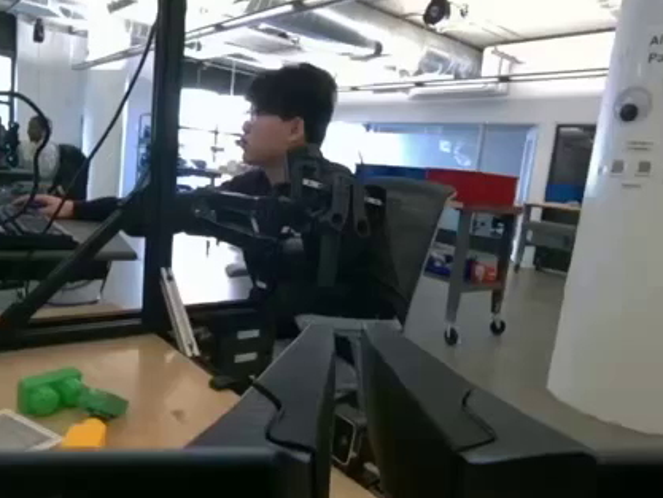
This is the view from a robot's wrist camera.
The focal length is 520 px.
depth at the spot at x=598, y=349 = 154 cm
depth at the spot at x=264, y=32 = 496 cm
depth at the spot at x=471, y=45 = 547 cm
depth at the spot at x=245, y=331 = 91 cm
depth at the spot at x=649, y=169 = 138 cm
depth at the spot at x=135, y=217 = 75 cm
